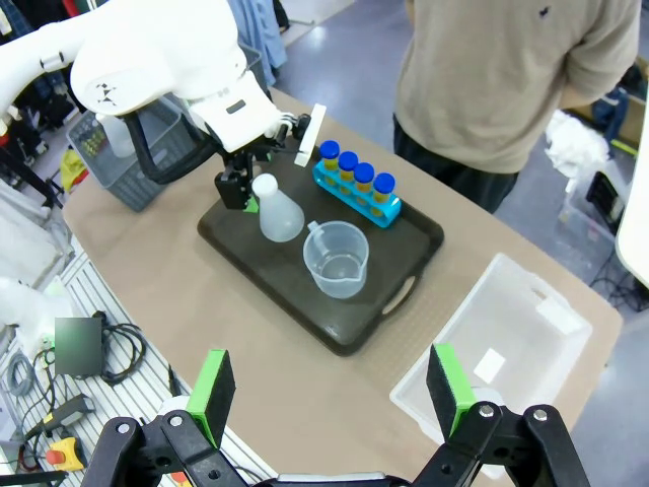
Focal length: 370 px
Ignore everything else; how wide is the frosted white conical flask @ (280, 213)?
Roughly 64 millimeters.
distance camera the blue rack
Close to 673 millimeters.
